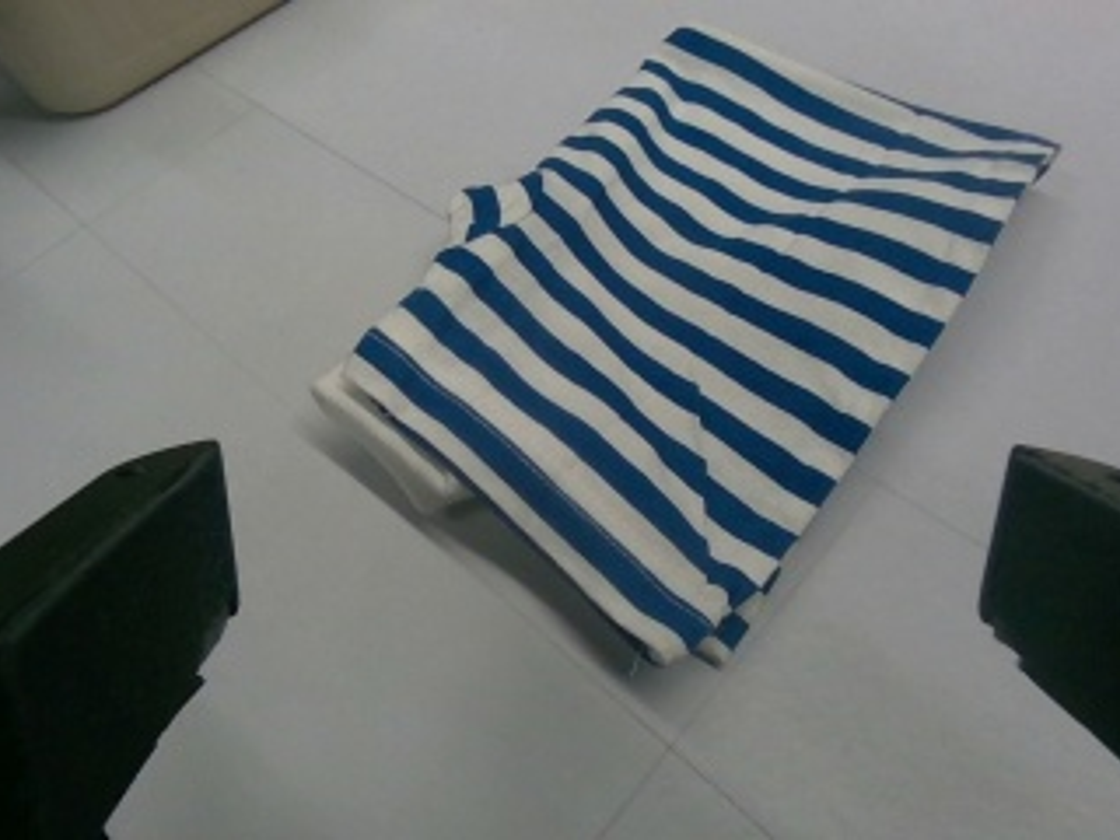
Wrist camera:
The true width of the striped cloth is 5.3 inches.
